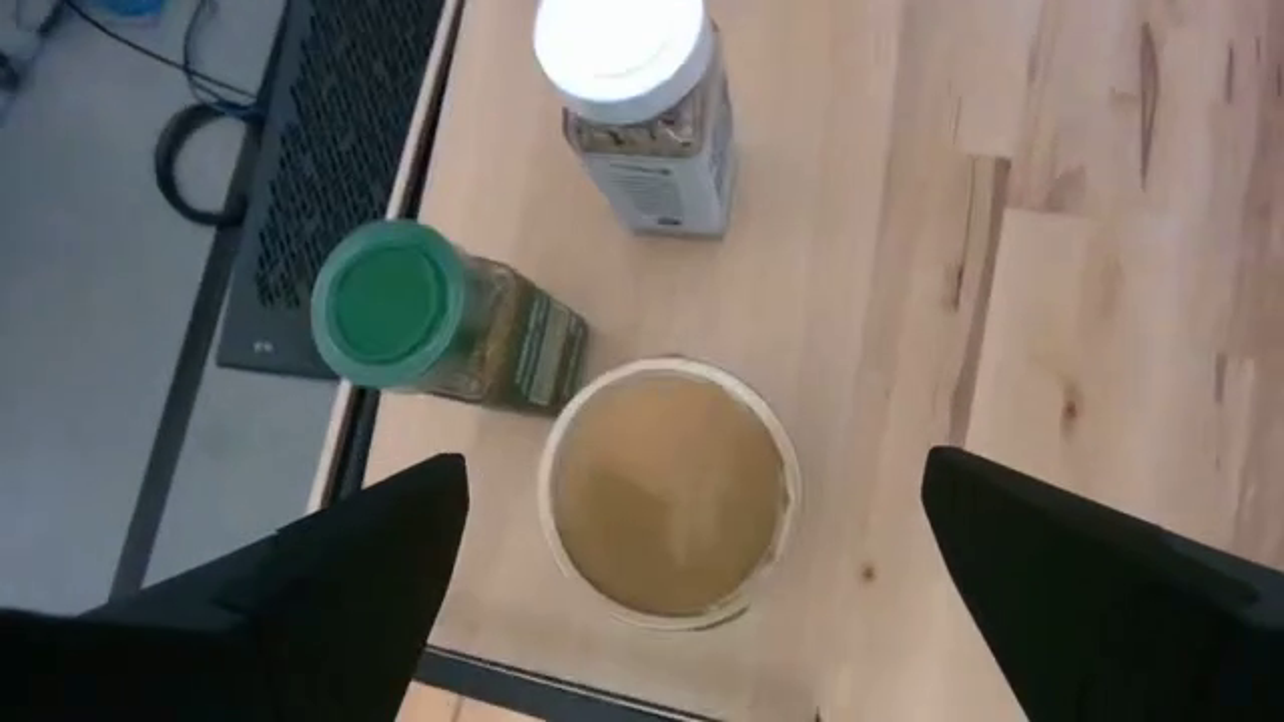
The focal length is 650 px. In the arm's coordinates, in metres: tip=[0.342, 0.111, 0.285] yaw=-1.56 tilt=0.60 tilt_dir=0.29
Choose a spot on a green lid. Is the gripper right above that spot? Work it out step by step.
Green lid: at (390, 281)
Going straight down, the gripper lands at: (760, 506)
Error right in the picture ≈ -0.083 m
Error up in the picture ≈ 0.053 m
Picture right, in the arm's axes = (cos(yaw), sin(yaw)) = (cos(-1.56), sin(-1.56)) = (0.011, -1.000)
Picture up, in the arm's axes = (-sin(yaw), cos(yaw)) = (1.000, 0.011)
Move = error right * picture right + error up * picture up = -0.083 * (0.011, -1.000) + 0.053 * (1.000, 0.011) = (0.052, 0.084) m
Goal = tip + move = (0.342, 0.111) + (0.052, 0.084) = (0.394, 0.195) m
Distance to move = sqrt(0.052^2 + 0.084^2) = 0.099 m
Lined up (within 0.02 m)? 0.099 >= 0.02, so no
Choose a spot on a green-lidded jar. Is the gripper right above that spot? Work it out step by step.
Green-lidded jar: at (434, 323)
Going straight down, the gripper lands at: (760, 506)
Error right in the picture ≈ -0.071 m
Error up in the picture ≈ 0.042 m
Picture right, in the arm's axes = (cos(yaw), sin(yaw)) = (cos(-1.56), sin(-1.56)) = (0.011, -1.000)
Picture up, in the arm's axes = (-sin(yaw), cos(yaw)) = (1.000, 0.011)
Move = error right * picture right + error up * picture up = -0.071 * (0.011, -1.000) + 0.042 * (1.000, 0.011) = (0.041, 0.071) m
Goal = tip + move = (0.342, 0.111) + (0.041, 0.071) = (0.383, 0.182) m
Distance to move = sqrt(0.041^2 + 0.071^2) = 0.082 m
Lined up (within 0.02 m)? 0.082 >= 0.02, so no
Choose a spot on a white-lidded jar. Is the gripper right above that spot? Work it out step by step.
White-lidded jar: at (626, 51)
Going straight down, the gripper lands at: (760, 506)
Error right in the picture ≈ -0.020 m
Error up in the picture ≈ 0.107 m
Picture right, in the arm's axes = (cos(yaw), sin(yaw)) = (cos(-1.56), sin(-1.56)) = (0.011, -1.000)
Picture up, in the arm's axes = (-sin(yaw), cos(yaw)) = (1.000, 0.011)
Move = error right * picture right + error up * picture up = -0.020 * (0.011, -1.000) + 0.107 * (1.000, 0.011) = (0.107, 0.021) m
Goal = tip + move = (0.342, 0.111) + (0.107, 0.021) = (0.449, 0.132) m
Distance to move = sqrt(0.107^2 + 0.021^2) = 0.109 m
Lined up (within 0.02 m)? 0.109 >= 0.02, so no
